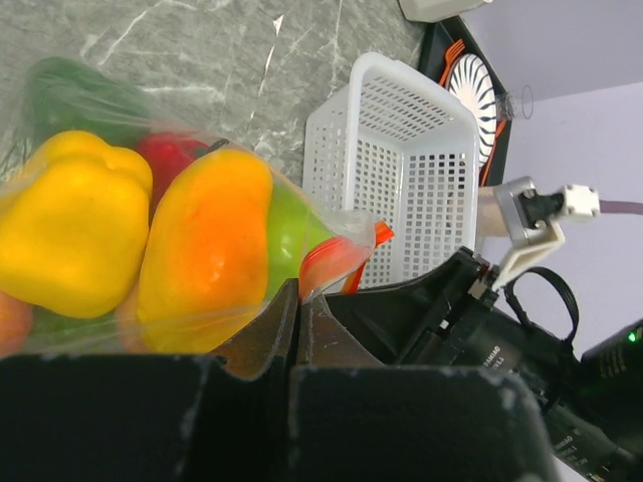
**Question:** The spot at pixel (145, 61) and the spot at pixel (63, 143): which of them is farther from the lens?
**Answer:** spot at pixel (145, 61)

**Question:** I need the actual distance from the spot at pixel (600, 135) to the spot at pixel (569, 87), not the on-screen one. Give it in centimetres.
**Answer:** 12.1

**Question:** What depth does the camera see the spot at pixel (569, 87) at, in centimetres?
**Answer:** 80.4

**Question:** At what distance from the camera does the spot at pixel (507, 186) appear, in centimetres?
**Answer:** 23.5

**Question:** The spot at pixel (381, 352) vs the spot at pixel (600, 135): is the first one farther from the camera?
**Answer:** no

